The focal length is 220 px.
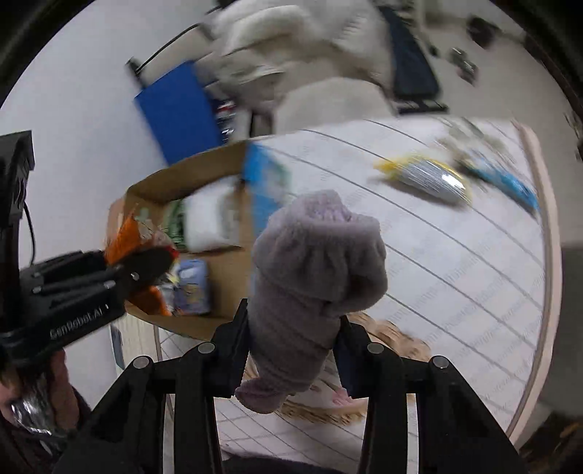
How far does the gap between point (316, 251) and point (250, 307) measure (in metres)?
0.04

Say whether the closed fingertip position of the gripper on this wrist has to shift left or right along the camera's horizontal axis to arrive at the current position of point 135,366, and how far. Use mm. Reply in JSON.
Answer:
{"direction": "left", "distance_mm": 56}

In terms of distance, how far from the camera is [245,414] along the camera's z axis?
350mm

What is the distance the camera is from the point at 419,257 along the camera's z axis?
0.27 metres

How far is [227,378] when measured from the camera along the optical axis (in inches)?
2.50

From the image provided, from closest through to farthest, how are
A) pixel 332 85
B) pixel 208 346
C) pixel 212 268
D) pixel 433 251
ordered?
1. pixel 208 346
2. pixel 433 251
3. pixel 212 268
4. pixel 332 85

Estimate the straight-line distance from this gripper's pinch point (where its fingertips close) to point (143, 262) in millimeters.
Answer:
111

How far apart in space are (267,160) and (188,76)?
754 millimetres

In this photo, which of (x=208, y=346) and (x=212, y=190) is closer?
(x=208, y=346)

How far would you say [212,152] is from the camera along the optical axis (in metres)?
0.28

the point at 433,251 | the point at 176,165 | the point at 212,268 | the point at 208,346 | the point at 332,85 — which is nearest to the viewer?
the point at 208,346

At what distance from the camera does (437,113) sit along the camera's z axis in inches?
33.87

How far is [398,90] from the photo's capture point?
86.7cm

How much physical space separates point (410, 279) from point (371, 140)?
215mm

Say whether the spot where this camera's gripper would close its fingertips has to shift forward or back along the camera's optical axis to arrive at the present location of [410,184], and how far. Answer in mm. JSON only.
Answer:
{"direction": "forward", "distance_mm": 135}

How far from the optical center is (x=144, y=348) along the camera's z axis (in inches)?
19.13

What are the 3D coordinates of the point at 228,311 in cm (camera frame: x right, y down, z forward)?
(-10.5, 11.0, 36.8)

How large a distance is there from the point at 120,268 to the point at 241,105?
0.94 metres

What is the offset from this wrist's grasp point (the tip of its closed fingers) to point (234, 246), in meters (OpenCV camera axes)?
(-0.094, -0.038, 0.245)

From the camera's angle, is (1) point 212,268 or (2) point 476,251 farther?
(1) point 212,268

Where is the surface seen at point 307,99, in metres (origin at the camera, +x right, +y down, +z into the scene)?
(0.065, -0.545, 0.694)

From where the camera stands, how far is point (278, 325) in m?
0.09

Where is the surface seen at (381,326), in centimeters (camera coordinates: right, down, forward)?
(12.9, 10.9, 28.1)

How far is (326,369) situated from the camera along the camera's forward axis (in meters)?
0.30

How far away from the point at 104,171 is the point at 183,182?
57.7cm

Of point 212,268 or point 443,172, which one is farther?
point 212,268
